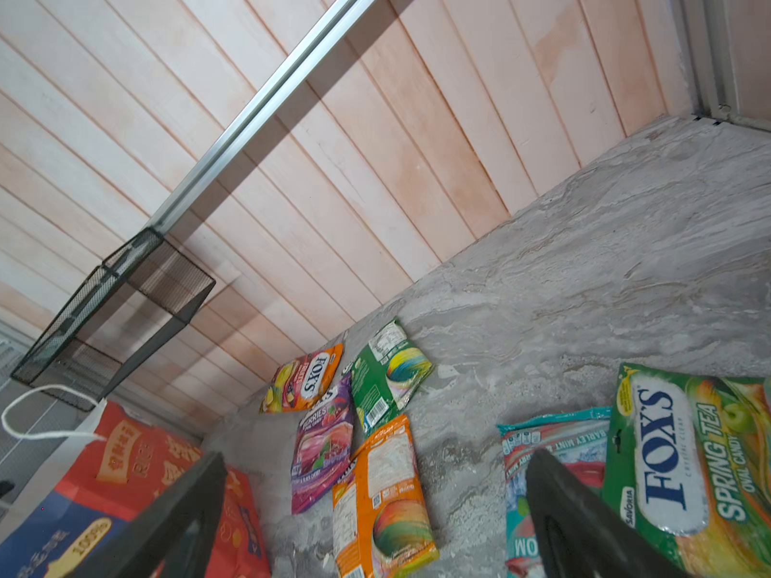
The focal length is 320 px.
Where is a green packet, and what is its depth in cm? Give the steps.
Position in the image: (392, 366)
Opposite edges: (353, 400), (419, 348)
Apparent span = sqrt((419 - 353)^2 + (400 - 348)^2) = 84 px
Real span: about 12.8 cm
Depth = focal length * real span / apparent span = 320 * 12.8 / 84 = 48.8 cm
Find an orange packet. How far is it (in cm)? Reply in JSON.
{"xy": [382, 531], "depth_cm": 32.0}
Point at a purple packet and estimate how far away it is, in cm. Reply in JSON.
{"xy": [324, 430], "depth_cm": 47.5}
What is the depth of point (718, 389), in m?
0.233
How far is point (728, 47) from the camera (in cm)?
39.4
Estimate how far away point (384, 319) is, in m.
0.613
